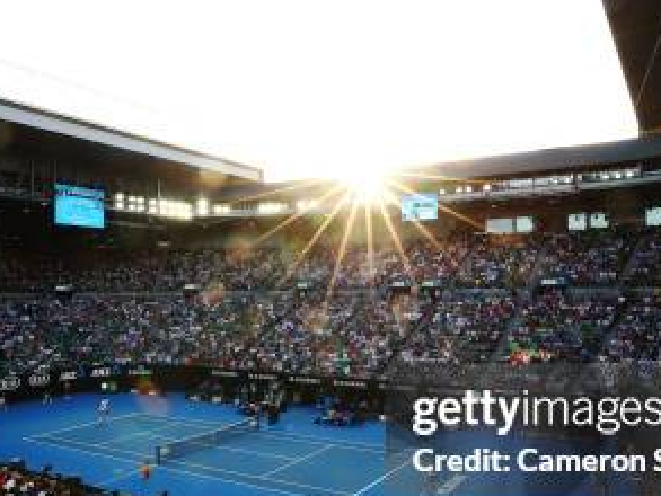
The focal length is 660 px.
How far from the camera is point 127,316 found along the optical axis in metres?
46.2

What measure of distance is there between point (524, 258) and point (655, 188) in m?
8.39

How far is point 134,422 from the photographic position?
3159 centimetres

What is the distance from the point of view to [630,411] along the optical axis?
78.9ft

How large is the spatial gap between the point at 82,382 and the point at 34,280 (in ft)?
36.8

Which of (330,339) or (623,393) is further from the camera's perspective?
(330,339)

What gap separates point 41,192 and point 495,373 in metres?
27.8

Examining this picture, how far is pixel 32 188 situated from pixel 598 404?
31866mm

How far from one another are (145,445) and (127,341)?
16832mm

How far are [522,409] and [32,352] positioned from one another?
2860 cm

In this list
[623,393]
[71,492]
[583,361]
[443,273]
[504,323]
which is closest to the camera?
[71,492]

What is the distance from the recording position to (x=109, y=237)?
52994 millimetres

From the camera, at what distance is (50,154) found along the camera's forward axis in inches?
1536

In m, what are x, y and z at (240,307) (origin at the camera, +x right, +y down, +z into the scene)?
(-6.71, 4.40, 47.12)

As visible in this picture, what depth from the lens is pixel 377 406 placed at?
1350 inches

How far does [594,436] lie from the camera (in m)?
25.4

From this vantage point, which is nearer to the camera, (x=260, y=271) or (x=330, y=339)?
(x=330, y=339)

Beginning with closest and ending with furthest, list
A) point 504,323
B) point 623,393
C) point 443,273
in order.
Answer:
point 623,393 → point 504,323 → point 443,273

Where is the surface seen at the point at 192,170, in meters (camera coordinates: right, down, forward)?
(-9.89, -5.46, 45.94)

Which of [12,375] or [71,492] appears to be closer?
[71,492]

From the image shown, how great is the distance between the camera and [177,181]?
161 feet

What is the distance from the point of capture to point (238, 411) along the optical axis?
34.5m

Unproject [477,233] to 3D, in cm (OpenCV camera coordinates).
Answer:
(1029, -96, 4862)
